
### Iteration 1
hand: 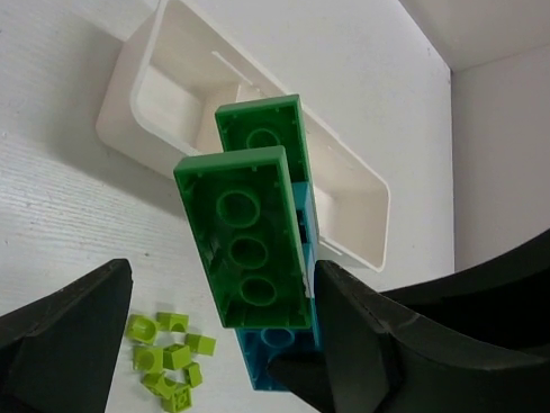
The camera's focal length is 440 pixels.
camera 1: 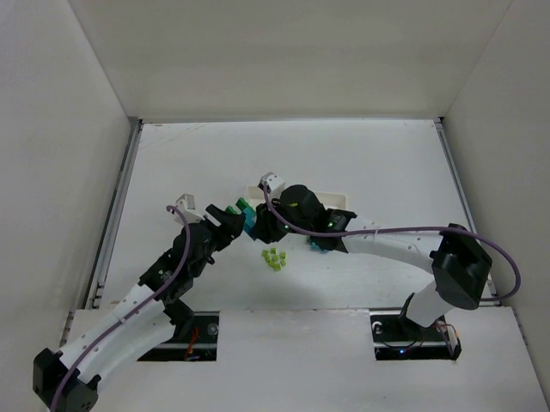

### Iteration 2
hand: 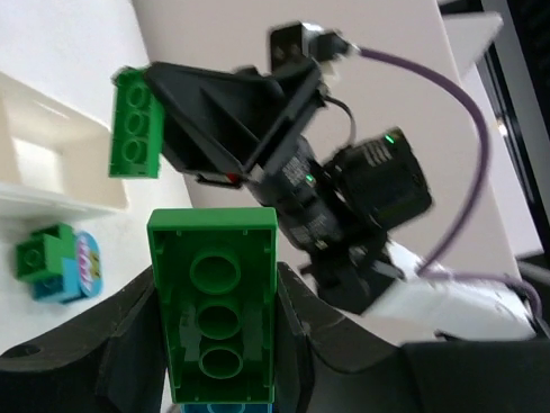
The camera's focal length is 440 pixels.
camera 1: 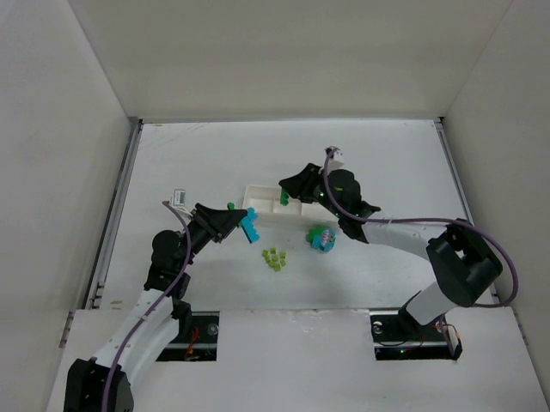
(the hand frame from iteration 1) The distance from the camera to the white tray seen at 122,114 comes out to 24.3 cm.
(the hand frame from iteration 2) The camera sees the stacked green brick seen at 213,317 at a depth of 12.3 cm.
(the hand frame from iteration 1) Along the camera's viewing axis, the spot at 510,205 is 80.8 cm out.
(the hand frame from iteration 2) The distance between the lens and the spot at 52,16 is 52.5 cm.
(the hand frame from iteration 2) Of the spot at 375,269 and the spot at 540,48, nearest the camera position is the spot at 375,269.
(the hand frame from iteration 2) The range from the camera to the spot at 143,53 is 82.5 cm.
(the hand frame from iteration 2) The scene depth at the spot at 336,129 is 84.9 cm.
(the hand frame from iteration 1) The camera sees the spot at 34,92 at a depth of 25.3 cm.
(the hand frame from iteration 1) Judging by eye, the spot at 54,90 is 26.3 cm from the camera.
